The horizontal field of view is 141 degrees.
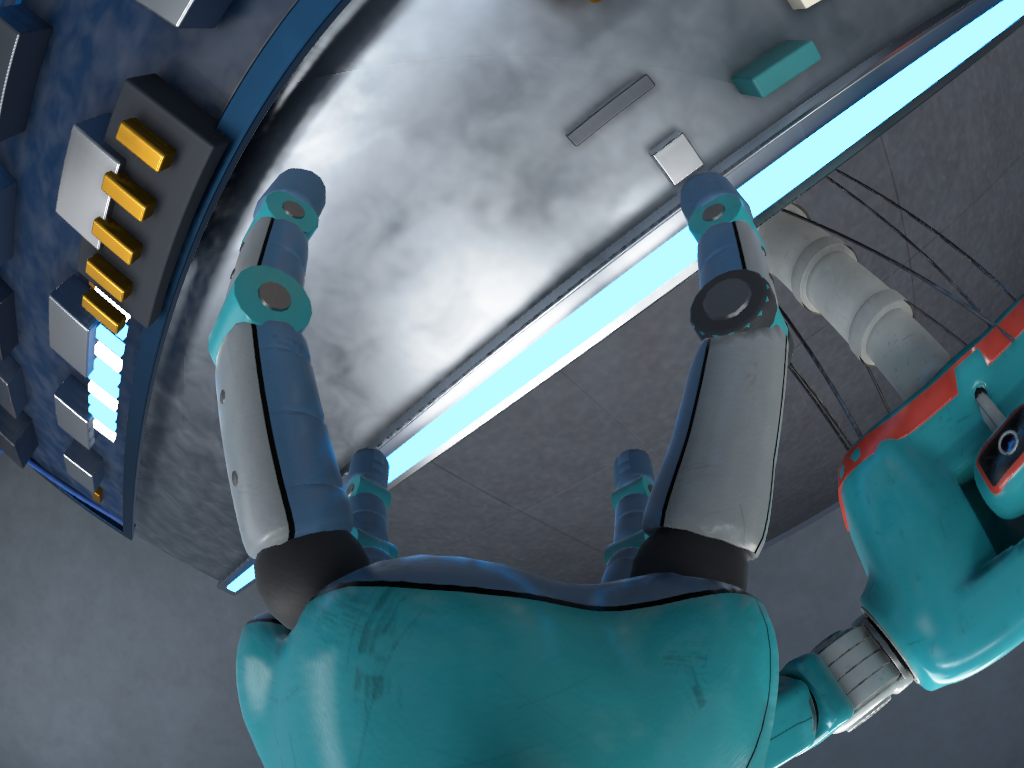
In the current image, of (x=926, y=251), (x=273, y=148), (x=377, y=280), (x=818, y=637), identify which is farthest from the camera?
(x=818, y=637)

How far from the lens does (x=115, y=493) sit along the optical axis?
2.002 ft

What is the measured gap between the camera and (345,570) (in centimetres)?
4.4

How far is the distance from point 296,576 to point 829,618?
12.080 ft

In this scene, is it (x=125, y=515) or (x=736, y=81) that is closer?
(x=736, y=81)

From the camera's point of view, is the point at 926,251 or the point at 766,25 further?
the point at 926,251

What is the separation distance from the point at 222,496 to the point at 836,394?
1.008m

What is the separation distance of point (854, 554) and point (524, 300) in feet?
11.657

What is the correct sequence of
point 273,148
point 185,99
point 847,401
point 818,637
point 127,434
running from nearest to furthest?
point 185,99, point 273,148, point 127,434, point 847,401, point 818,637

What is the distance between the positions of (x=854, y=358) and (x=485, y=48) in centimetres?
217.7

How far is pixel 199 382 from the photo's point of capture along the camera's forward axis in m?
0.468

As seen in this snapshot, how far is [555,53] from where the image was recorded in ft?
0.840

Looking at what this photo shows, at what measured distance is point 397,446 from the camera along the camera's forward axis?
1.683ft

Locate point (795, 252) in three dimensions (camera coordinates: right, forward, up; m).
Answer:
(0.500, 0.593, 0.232)

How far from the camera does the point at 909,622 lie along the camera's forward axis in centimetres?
20.5

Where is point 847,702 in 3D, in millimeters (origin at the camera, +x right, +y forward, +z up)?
(300, 207, -285)

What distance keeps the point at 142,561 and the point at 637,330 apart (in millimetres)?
4027

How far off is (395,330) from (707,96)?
382mm

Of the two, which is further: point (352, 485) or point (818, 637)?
point (818, 637)

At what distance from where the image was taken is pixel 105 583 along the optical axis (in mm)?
1918

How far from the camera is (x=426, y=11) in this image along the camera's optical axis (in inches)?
8.99

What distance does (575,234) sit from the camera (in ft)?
1.193

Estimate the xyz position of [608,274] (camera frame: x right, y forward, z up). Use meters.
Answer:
(0.088, 0.364, 0.100)
